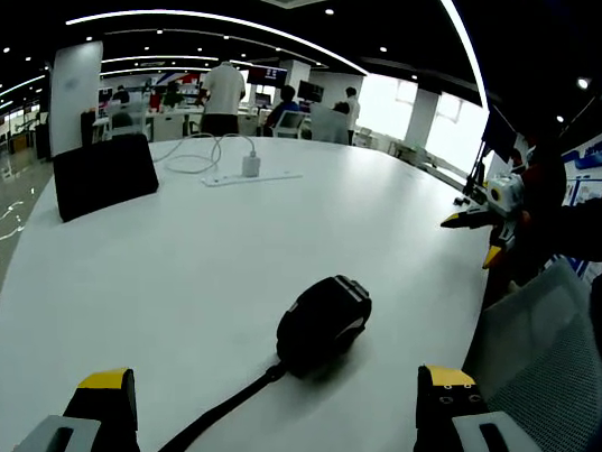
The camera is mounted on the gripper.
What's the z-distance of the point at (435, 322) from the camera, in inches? Around 11.3 in
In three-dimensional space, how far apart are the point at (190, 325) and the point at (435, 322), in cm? Around 32.4 cm
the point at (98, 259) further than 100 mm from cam Yes
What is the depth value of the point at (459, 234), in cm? Around 64.8 cm
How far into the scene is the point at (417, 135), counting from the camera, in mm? Around 4515 mm
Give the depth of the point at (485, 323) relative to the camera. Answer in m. Around 0.313 m
